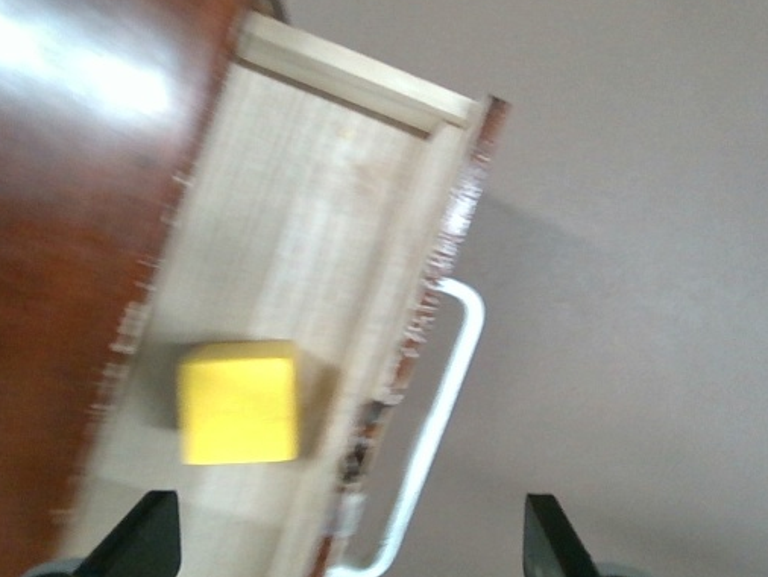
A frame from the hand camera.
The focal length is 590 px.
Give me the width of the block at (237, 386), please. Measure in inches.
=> 2.1 in.
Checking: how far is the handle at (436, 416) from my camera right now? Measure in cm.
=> 45.9 cm.
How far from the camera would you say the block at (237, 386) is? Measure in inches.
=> 10.6 in.
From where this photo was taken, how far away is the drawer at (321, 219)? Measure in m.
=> 0.295 m.
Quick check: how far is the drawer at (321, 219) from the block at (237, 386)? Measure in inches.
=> 3.6 in.
